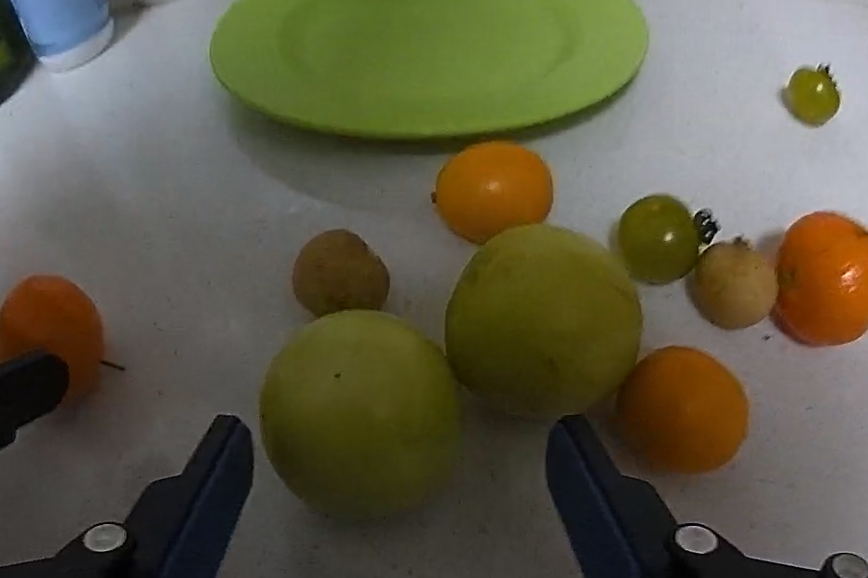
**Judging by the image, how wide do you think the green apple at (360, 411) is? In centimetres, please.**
approx. 4.4 cm

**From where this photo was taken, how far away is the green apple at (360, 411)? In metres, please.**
approx. 0.112 m

